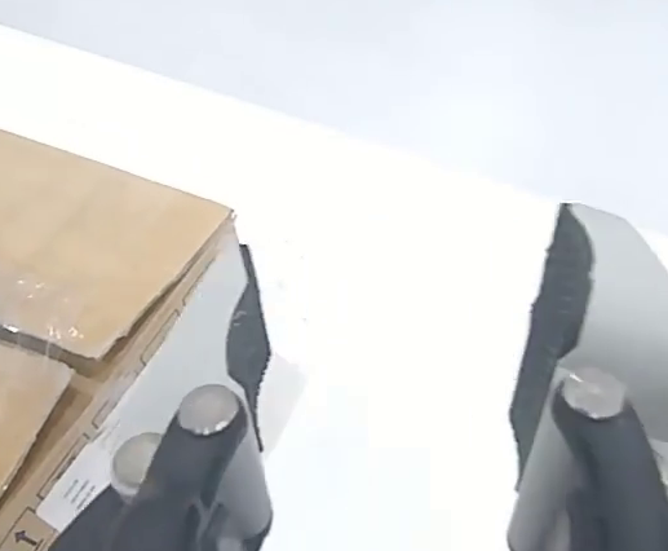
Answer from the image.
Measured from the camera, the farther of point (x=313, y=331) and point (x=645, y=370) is point (x=313, y=331).
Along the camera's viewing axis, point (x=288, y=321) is 515 mm out.
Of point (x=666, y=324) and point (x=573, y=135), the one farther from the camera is point (x=573, y=135).
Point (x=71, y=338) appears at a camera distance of 322 mm.
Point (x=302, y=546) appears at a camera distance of 415 mm.
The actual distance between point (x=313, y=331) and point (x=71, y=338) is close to 217 mm.
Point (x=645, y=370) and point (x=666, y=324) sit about 9 mm from each other.
